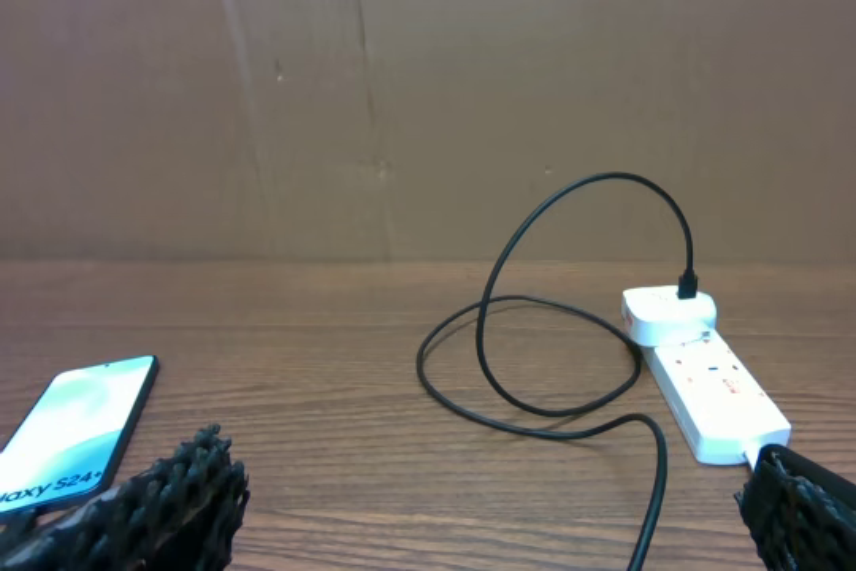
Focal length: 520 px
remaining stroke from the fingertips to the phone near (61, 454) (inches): 7.5
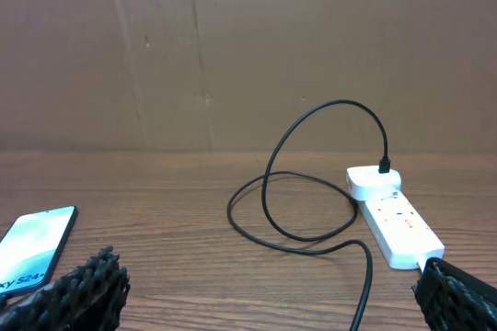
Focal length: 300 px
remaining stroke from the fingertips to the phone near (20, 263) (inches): 7.5
